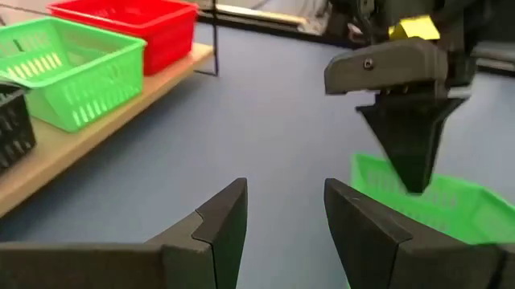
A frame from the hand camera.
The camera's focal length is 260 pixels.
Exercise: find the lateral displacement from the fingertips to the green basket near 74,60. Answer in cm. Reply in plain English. Should be 25.1 centimetres left.
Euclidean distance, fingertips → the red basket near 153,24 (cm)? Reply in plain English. 27.3 centimetres away.
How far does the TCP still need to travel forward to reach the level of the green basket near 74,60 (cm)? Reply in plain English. 25.4 centimetres.
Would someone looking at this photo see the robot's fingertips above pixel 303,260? Yes.
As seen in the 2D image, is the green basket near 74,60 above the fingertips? Yes.
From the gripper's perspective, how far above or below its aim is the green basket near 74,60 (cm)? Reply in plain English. Shift 4.7 centimetres up to line up.
